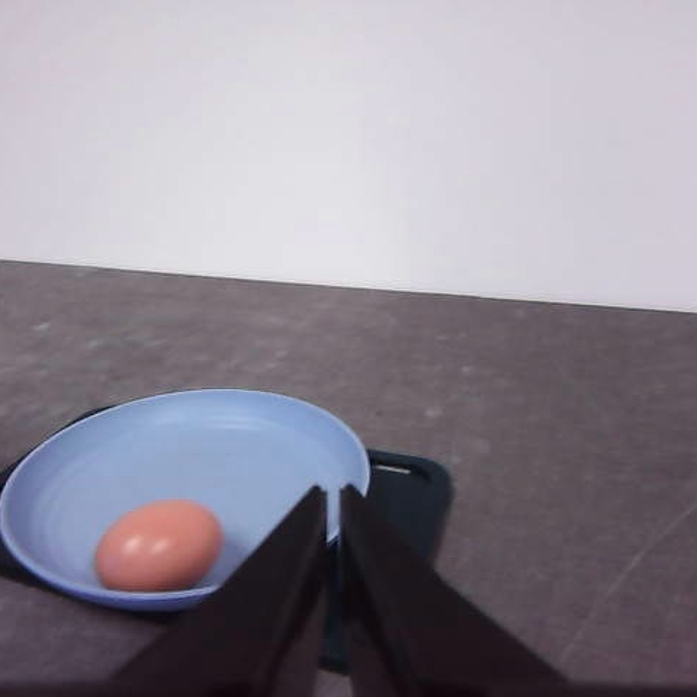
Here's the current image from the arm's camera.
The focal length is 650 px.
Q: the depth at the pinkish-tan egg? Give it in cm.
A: 29.6 centimeters
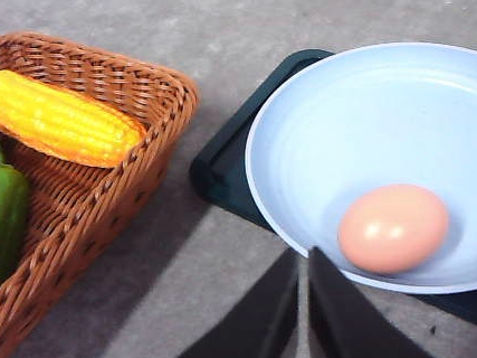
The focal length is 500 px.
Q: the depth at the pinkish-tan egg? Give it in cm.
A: 24.6 centimeters
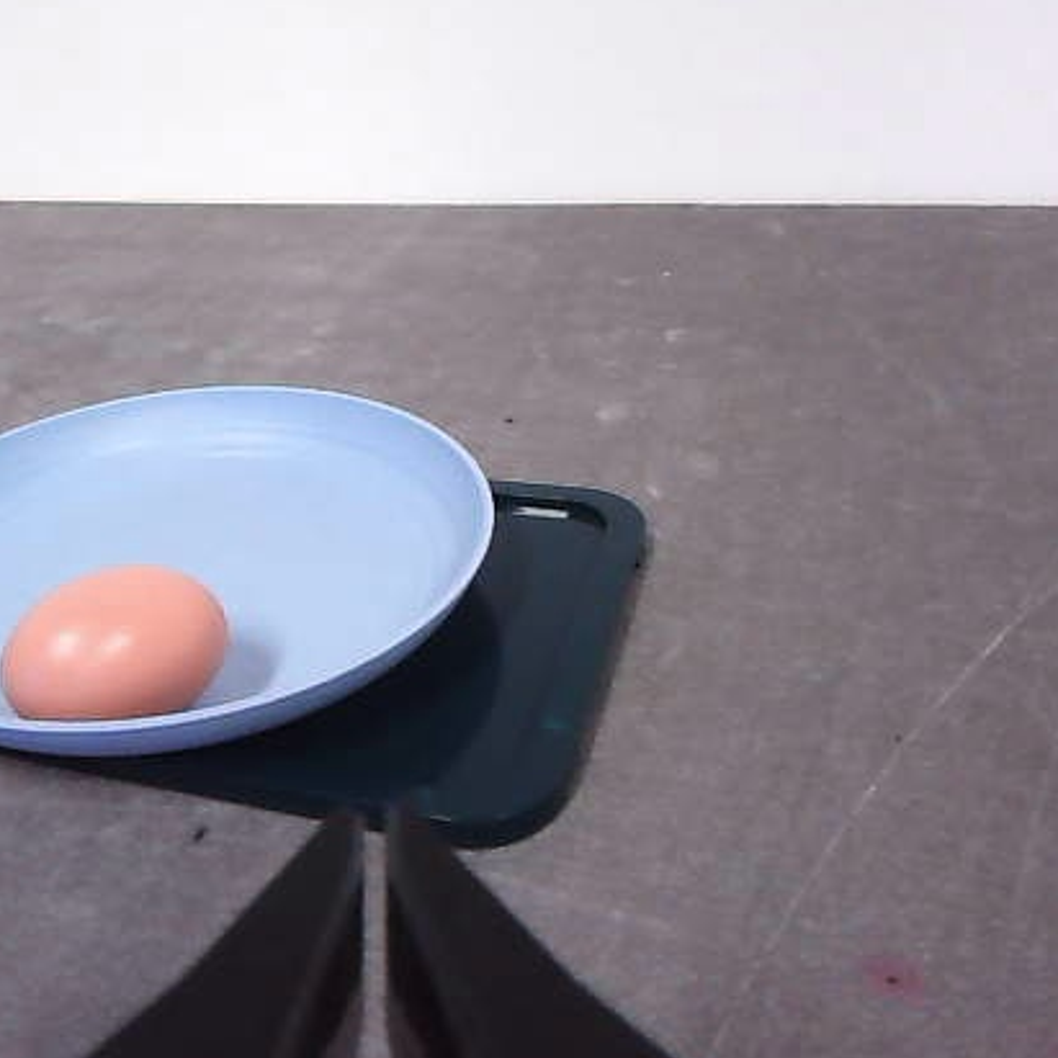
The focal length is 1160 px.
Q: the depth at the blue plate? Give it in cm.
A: 39.6 centimeters
